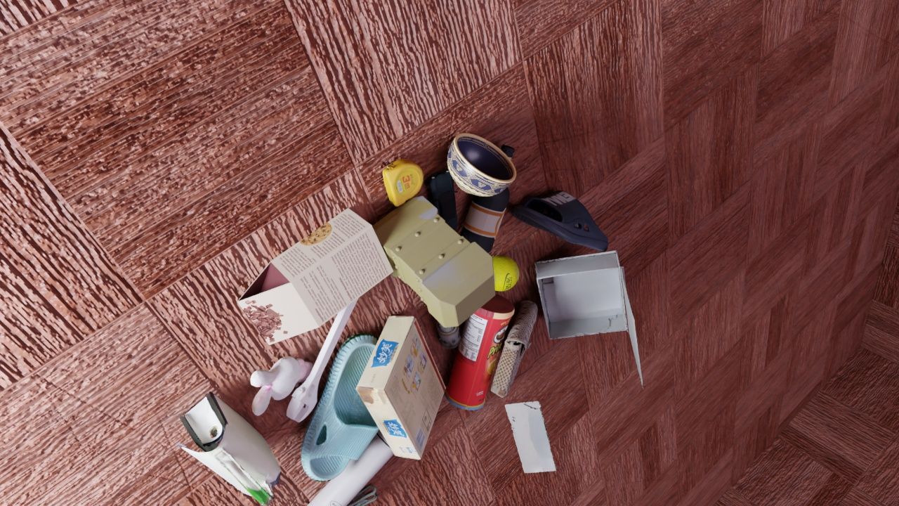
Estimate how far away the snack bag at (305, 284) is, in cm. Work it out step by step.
Edges: (251, 323), (377, 236)
Physical size ≈ 22.1 cm
Size in pixels = sqrt((377 - 251)^2 + (323 - 236)^2) = 153 px
Focal length ≈ 640 px
Distance = focal length * physical size / size in pixels = 640 * 22.1 / 153 = 92.4 cm
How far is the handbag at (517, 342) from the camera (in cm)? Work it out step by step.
Edges: (532, 301), (495, 395)
Physical size ≈ 19.4 cm
Size in pixels = sqrt((532 - 495)^2 + (395 - 301)^2) = 101 px
Distance = focal length * physical size / size in pixels = 640 * 19.4 / 101 = 122.9 cm
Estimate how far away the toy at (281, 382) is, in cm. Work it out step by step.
Edges: (251, 406), (312, 364)
Physical size ≈ 11.3 cm
Size in pixels = sqrt((312 - 251)^2 + (406 - 364)^2) = 74 px
Distance = focal length * physical size / size in pixels = 640 * 11.3 / 74 = 97.7 cm
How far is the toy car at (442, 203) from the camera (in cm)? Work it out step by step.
Edges: (441, 171), (455, 230)
Physical size ≈ 9.8 cm
Size in pixels = sqrt((455 - 441)^2 + (230 - 171)^2) = 61 px
Distance = focal length * physical size / size in pixels = 640 * 9.8 / 61 = 102.8 cm
